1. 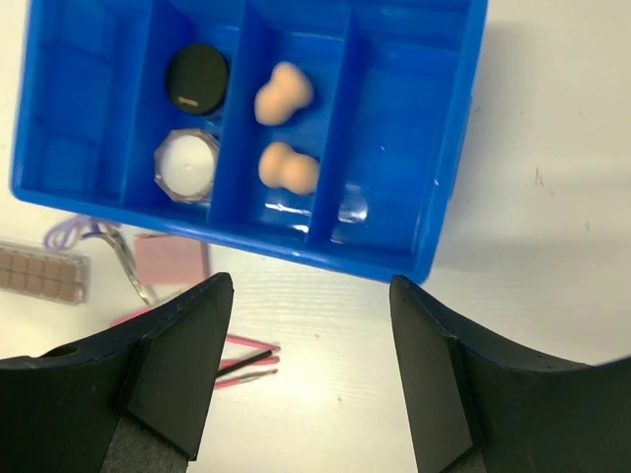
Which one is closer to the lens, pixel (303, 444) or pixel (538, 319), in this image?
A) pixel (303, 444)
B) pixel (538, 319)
B

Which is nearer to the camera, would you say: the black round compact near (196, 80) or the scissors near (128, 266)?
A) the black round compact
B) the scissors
A

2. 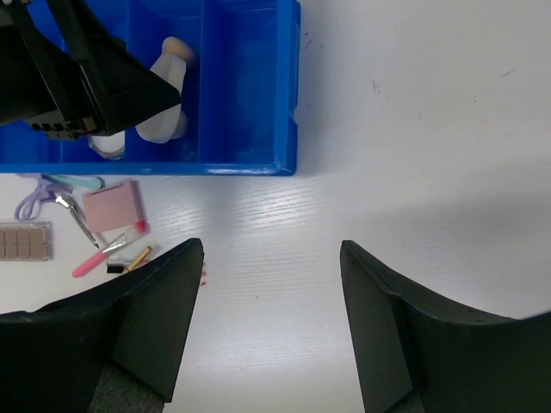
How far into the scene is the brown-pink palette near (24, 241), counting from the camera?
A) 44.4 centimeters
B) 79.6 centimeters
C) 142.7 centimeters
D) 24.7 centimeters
A

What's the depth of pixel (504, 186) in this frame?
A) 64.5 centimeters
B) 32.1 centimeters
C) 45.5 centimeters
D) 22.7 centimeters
B

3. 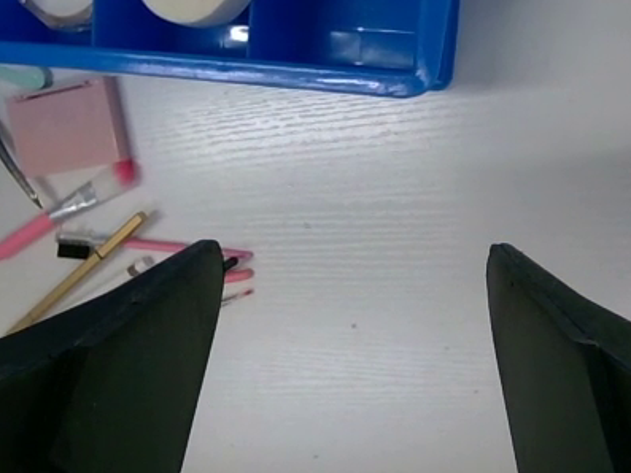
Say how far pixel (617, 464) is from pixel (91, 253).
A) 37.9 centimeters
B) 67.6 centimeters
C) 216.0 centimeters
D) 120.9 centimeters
A

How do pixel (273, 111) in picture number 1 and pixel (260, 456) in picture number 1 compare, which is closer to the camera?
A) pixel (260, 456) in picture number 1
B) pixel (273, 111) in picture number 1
B

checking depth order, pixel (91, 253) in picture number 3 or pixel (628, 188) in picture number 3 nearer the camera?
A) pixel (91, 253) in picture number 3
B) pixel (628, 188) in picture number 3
B

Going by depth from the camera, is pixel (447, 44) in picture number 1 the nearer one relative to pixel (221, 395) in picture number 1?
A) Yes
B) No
A

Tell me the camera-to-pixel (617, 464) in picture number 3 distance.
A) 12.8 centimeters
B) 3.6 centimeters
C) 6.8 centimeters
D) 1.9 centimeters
C

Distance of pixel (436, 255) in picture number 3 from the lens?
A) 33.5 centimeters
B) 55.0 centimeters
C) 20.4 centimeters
A

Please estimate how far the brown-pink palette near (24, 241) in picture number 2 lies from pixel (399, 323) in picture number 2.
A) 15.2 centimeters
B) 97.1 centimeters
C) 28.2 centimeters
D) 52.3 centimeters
D

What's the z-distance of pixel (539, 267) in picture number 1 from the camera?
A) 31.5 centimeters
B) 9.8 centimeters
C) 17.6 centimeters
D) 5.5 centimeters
A

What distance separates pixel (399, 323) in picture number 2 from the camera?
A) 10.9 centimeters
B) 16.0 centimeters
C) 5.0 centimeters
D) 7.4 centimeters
D

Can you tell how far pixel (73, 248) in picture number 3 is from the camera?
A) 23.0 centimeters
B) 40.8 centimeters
B

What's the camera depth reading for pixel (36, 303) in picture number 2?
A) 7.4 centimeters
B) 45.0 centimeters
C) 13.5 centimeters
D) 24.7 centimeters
B

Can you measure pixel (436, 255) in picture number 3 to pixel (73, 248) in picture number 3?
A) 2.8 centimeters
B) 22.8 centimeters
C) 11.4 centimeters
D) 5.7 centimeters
B

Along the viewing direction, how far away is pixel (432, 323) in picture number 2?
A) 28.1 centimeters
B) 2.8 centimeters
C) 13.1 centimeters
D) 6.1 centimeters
D

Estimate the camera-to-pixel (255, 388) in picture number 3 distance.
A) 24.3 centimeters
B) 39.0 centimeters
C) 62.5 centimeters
B

